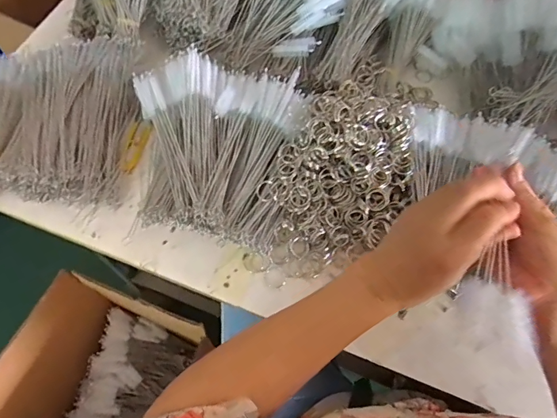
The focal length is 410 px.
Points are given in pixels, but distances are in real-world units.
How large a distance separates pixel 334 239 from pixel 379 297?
16.5cm

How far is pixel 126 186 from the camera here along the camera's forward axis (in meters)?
0.528

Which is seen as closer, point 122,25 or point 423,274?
point 423,274

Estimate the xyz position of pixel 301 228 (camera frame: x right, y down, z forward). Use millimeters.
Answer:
(28, 23, 495)

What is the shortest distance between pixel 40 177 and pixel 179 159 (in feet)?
0.532

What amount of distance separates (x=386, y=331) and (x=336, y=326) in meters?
0.172

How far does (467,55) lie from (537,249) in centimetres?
36.1

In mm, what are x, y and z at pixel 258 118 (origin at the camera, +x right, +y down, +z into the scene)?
(-25, -114, 510)

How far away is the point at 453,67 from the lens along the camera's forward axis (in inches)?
22.63

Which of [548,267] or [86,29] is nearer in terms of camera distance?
[548,267]

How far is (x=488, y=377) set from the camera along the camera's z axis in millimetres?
432

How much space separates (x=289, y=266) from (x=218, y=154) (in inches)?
6.38

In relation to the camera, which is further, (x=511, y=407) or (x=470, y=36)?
(x=470, y=36)

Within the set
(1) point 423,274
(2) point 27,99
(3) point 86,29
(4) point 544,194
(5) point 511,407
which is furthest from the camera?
(3) point 86,29

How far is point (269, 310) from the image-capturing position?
47.1cm

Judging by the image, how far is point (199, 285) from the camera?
0.476m

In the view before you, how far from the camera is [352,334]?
34.3cm

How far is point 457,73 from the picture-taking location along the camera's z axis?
573 millimetres

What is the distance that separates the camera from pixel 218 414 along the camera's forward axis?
0.308 metres

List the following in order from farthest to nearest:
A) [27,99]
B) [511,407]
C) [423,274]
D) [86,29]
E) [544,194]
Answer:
[86,29] > [27,99] > [544,194] > [511,407] > [423,274]

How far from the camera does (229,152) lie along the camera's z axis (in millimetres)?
500

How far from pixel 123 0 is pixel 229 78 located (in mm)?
169

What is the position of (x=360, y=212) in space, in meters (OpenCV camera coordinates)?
(0.099, 0.004, 0.490)
